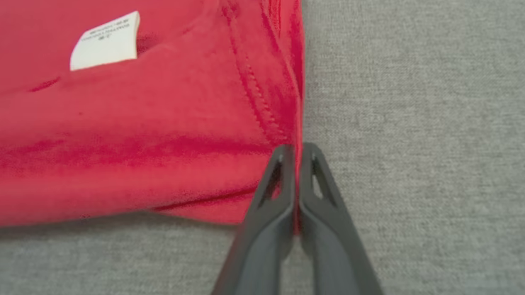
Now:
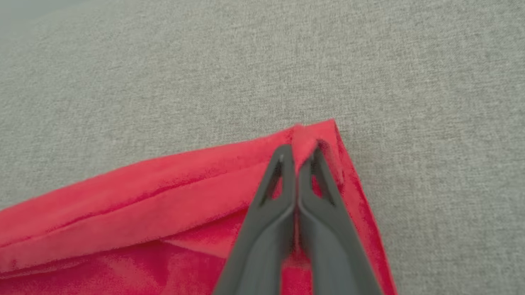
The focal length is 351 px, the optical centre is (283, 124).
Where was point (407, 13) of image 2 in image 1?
out of view
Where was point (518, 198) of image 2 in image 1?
out of view
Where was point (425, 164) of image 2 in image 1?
out of view
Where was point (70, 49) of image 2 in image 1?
out of view
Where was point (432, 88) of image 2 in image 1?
out of view
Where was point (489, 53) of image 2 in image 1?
out of view
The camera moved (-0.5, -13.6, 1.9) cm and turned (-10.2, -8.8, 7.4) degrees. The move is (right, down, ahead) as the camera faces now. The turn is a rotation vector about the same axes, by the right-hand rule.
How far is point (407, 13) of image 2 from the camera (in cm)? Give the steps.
Match in image 1: out of view, so can't triangulate
Estimated depth ≈ 19.3 cm
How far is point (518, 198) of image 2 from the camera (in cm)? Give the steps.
Match in image 1: out of view, so can't triangulate
Estimated depth ≈ 13.5 cm
